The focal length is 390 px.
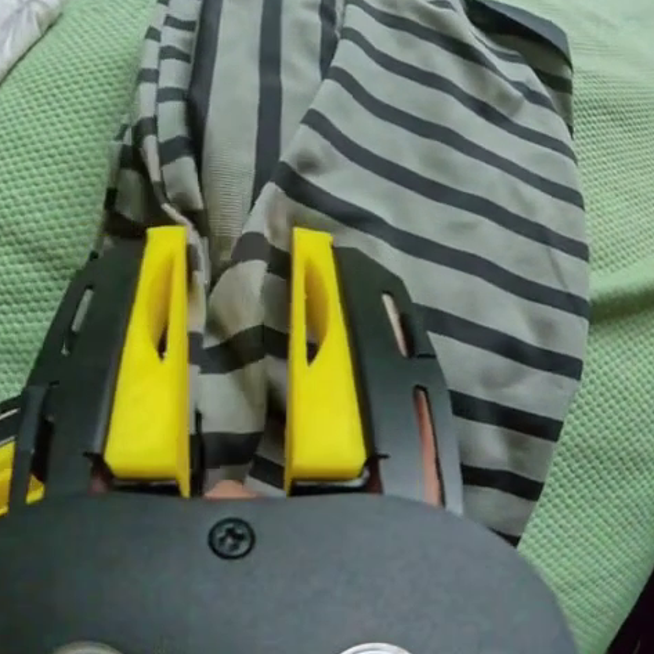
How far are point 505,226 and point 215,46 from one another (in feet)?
0.603

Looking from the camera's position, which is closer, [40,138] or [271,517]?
[271,517]

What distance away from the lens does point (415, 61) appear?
19.3 cm

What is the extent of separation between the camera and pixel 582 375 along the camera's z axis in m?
0.223

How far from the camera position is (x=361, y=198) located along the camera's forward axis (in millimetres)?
176

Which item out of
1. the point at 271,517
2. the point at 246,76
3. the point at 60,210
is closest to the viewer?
the point at 271,517

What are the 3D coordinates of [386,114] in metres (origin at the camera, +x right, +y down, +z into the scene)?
(0.036, -0.111, 0.186)

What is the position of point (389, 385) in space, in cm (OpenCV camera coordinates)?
(1.3, 1.2, 8.2)

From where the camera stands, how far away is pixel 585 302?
8.42 inches

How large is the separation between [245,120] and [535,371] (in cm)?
19.6

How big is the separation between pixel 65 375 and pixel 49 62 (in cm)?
27.2

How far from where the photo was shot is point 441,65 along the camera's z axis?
7.81 inches

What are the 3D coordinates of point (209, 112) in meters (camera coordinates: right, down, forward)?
(-0.050, -0.094, 0.146)

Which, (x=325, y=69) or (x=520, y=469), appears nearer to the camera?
(x=325, y=69)

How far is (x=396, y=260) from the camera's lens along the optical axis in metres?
0.181

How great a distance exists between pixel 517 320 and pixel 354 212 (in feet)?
0.349

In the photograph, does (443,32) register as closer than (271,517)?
No

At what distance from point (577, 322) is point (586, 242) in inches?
2.06

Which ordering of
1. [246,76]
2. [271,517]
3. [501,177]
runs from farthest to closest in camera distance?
[501,177] → [246,76] → [271,517]

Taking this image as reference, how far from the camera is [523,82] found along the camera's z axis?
0.220 m

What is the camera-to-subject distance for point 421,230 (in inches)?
7.45

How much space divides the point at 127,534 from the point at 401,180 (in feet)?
0.615

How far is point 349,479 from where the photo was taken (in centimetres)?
7.1
